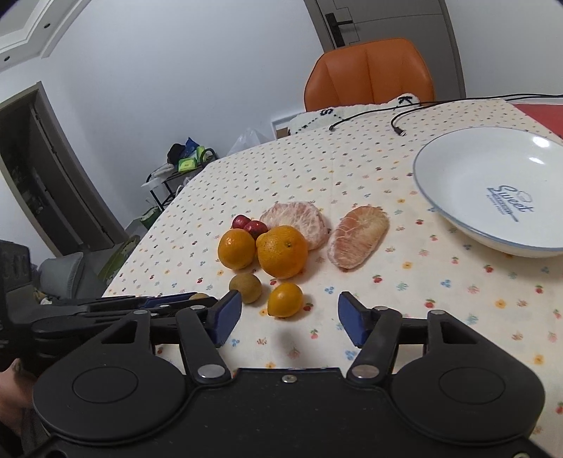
How far does point 265,224 sit from point 219,410? Use m.
=> ~0.243m.
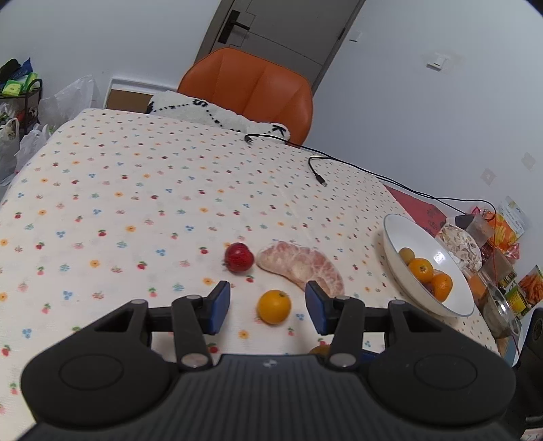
How far does point 291,311 sit from point 342,254? Use m.
=> ~0.122m.
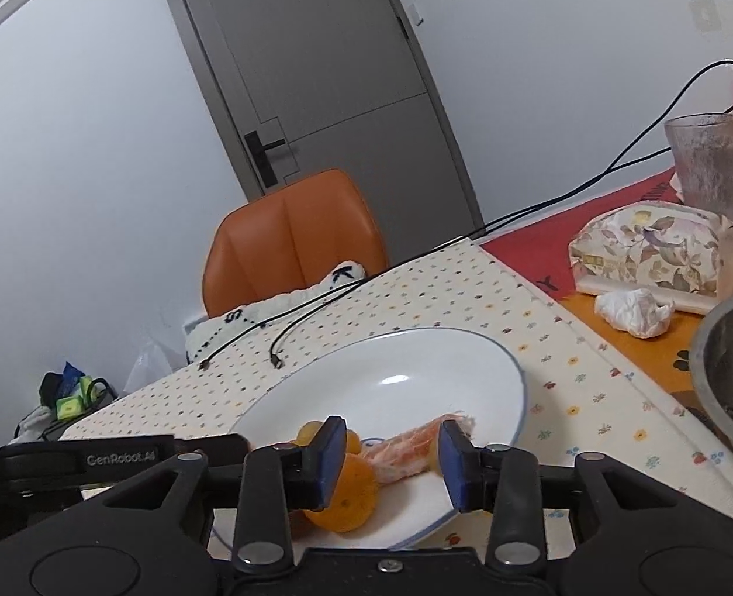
How far does point 108,225 sit from point 680,137? Use m.
=> ~1.898m.
